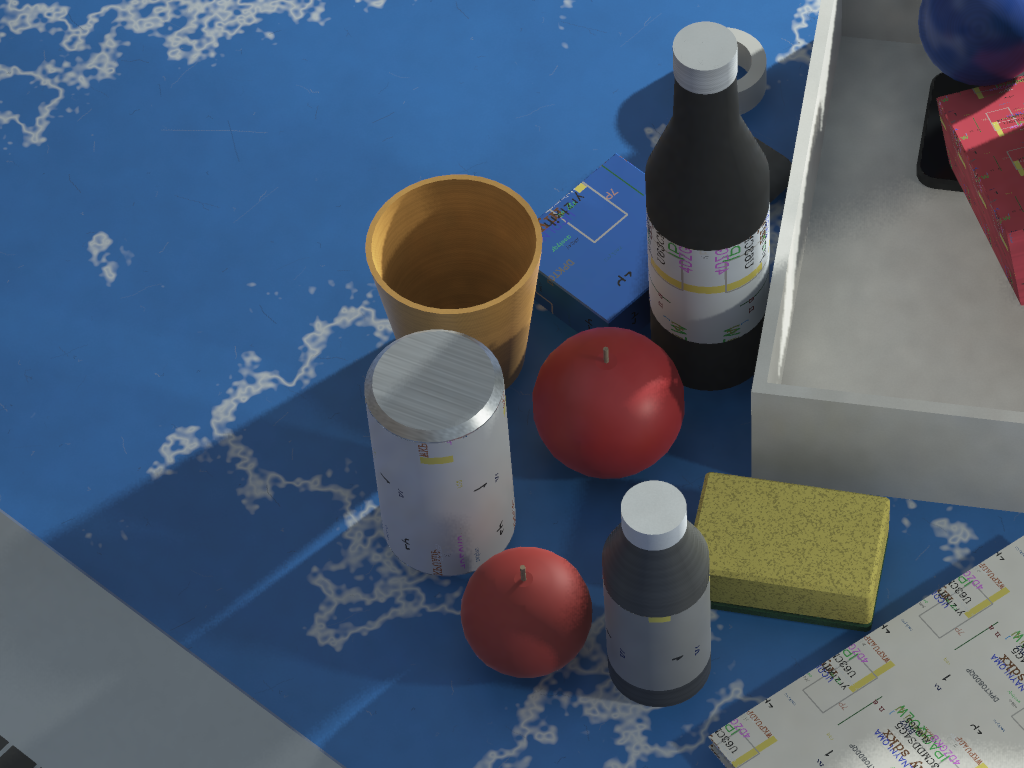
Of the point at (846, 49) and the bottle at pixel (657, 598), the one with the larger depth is the point at (846, 49).
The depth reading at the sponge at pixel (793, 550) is 190 cm.
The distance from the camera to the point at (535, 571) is 187 cm.
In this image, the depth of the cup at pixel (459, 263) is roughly 201 cm.
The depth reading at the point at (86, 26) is 217 cm.
